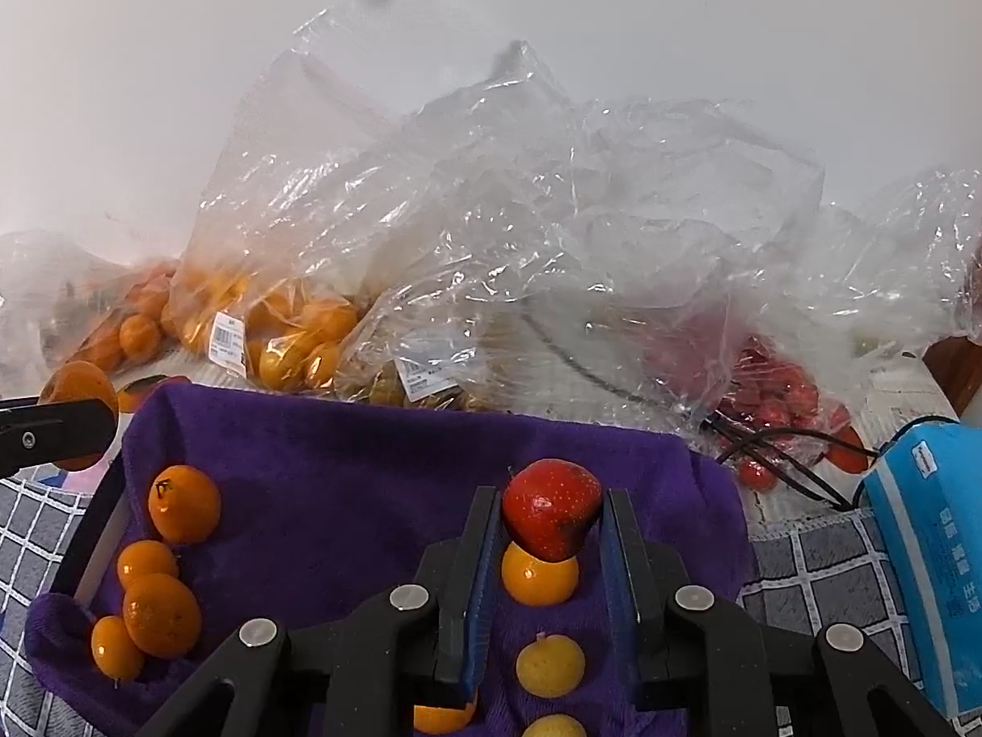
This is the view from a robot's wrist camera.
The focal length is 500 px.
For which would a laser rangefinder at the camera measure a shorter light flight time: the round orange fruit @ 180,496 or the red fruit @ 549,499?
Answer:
The red fruit.
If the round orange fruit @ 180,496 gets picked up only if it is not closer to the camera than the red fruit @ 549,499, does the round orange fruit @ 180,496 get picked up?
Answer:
Yes.
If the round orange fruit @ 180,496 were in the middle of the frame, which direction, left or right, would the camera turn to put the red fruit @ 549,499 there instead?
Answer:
Right.
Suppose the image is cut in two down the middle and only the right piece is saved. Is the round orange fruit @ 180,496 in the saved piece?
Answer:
No.
